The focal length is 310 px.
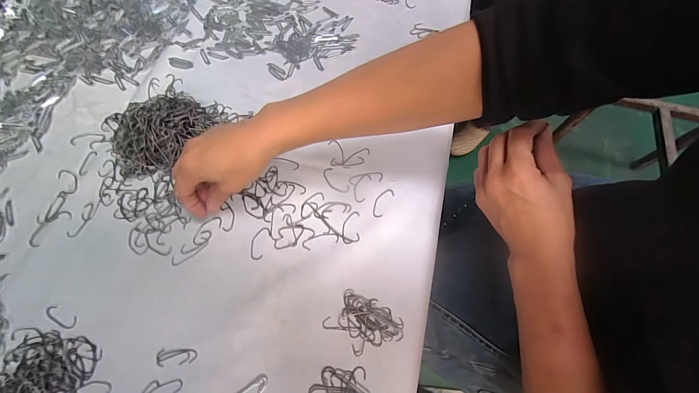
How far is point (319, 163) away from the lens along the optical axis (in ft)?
1.26

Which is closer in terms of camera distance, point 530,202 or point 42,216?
point 530,202

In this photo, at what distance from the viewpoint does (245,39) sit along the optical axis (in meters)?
0.46

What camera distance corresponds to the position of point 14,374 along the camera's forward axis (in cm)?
28.8

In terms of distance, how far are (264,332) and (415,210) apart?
0.669 ft

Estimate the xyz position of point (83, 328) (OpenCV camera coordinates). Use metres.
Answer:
(-0.263, 0.130, 0.309)

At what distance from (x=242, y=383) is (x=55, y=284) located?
0.739 ft

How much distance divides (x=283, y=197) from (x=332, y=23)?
0.29m

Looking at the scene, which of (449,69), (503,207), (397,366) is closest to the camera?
(449,69)

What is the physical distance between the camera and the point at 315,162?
384 mm

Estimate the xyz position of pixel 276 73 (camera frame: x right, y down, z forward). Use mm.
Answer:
(-103, -174, 440)

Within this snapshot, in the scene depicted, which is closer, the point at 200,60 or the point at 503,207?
the point at 503,207

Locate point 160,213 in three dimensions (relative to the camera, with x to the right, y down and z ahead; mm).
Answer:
(-216, 19, 357)

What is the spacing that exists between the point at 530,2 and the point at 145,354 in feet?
1.45

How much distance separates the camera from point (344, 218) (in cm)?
35.8

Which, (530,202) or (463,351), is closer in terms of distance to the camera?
(530,202)

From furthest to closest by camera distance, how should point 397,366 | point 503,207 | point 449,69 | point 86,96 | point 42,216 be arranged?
point 86,96 > point 42,216 > point 397,366 > point 503,207 > point 449,69

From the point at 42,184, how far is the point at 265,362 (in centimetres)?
33.7

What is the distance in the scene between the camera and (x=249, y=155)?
276 mm

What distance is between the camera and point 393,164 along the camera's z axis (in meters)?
0.39

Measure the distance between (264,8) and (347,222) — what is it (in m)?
0.37

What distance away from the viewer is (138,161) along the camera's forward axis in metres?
0.37

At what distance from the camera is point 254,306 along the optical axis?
316 mm
